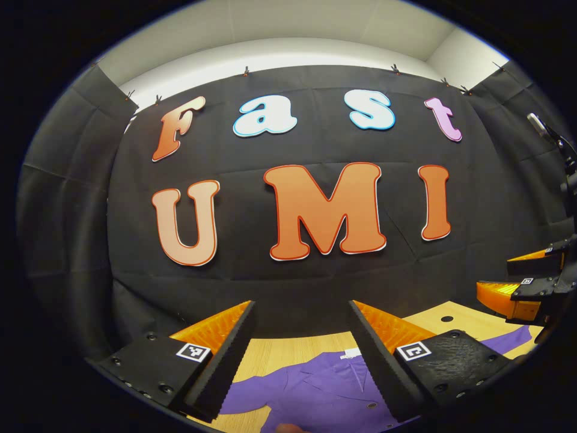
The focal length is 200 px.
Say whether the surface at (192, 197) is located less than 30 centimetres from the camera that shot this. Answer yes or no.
no
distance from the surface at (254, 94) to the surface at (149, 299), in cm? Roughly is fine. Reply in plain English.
The distance of the surface at (254, 94) from the surface at (149, 299) is about 115 centimetres.
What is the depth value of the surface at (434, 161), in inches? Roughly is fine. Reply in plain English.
Seen from the camera, the surface at (434, 161) lies at a depth of 23 inches.
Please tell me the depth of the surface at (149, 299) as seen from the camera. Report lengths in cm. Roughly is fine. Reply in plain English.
From the lens, the surface at (149, 299) is about 66 centimetres away.
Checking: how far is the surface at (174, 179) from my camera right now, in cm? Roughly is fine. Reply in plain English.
The estimated depth of the surface at (174, 179) from the camera is 67 centimetres.
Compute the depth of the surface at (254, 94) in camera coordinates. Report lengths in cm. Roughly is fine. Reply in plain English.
The z-distance from the camera to the surface at (254, 94) is 65 centimetres.
